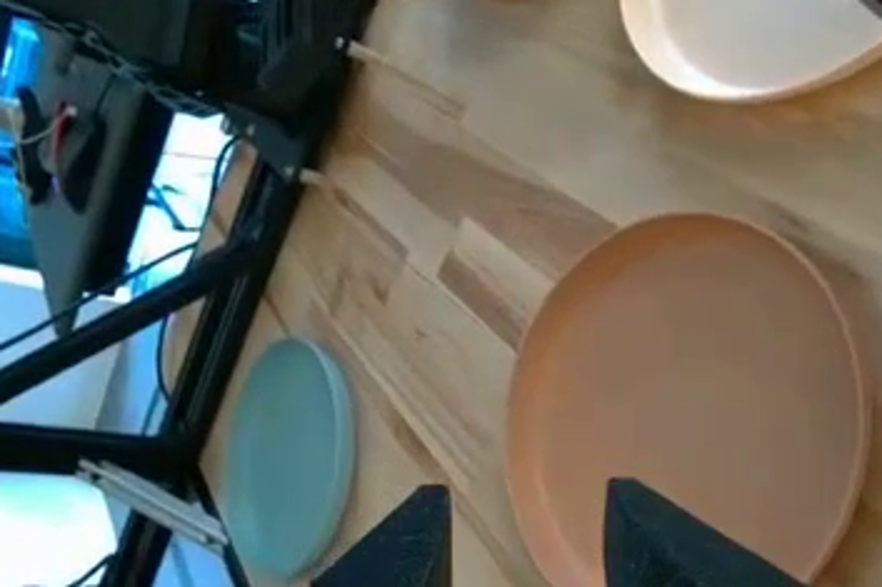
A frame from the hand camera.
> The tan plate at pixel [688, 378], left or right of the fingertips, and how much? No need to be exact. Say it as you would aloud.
Ten centimetres to the right.
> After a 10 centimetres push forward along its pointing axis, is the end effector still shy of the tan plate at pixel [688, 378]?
Yes.
